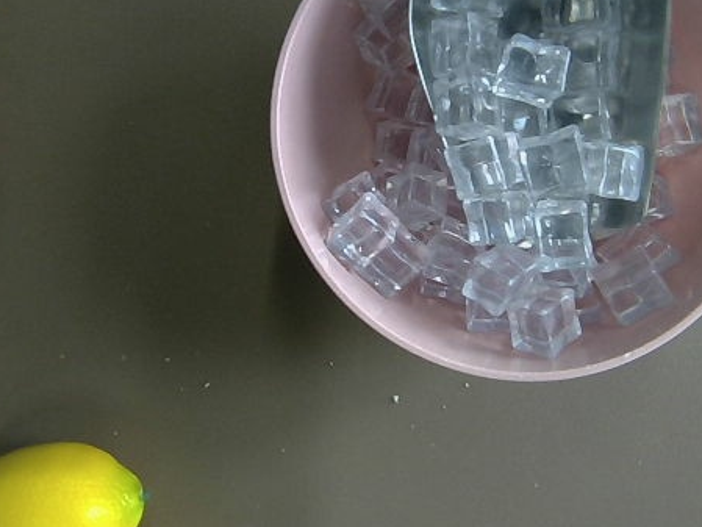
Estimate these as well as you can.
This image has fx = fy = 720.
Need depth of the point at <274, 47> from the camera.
0.380 m.
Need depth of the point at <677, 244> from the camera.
0.317 m.
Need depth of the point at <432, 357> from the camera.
0.284 m.
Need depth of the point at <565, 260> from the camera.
0.290 m.
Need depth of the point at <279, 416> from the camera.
0.383 m.
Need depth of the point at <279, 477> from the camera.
0.383 m.
